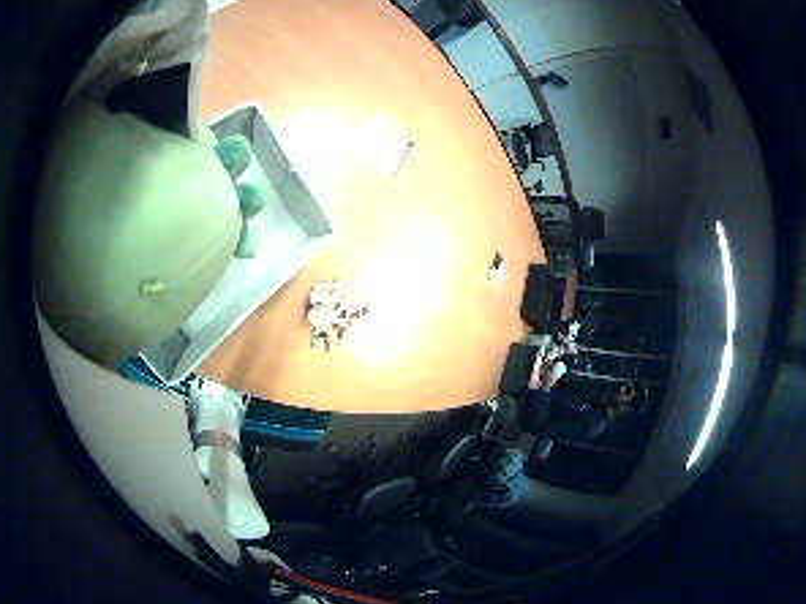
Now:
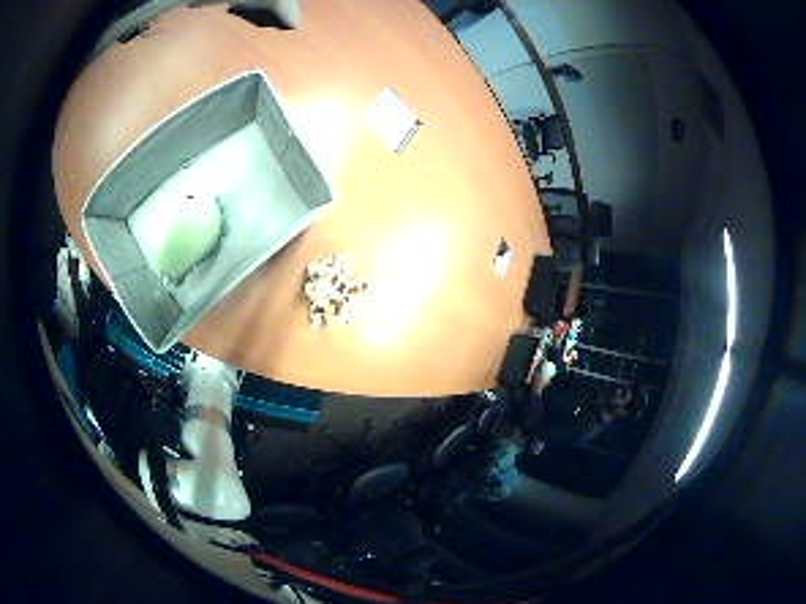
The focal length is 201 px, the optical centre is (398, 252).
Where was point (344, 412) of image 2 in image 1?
[348, 430]
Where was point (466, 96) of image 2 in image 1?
[456, 114]
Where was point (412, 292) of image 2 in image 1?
[411, 311]
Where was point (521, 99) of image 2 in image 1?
[509, 110]
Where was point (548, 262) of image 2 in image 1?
[543, 270]
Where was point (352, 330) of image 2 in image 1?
[355, 352]
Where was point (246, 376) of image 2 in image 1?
[252, 401]
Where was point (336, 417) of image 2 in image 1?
[340, 436]
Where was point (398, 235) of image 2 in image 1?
[395, 256]
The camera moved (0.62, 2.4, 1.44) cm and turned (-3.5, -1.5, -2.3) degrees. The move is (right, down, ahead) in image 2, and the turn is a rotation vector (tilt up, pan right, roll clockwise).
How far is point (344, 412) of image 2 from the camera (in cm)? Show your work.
In image 1: (348, 430)
Lens distortion: too large to triangulate
Estimated depth ≈ 128.7 cm
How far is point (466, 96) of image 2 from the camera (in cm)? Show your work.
In image 1: (456, 114)
Lens distortion: too large to triangulate
Estimated depth ≈ 68.5 cm
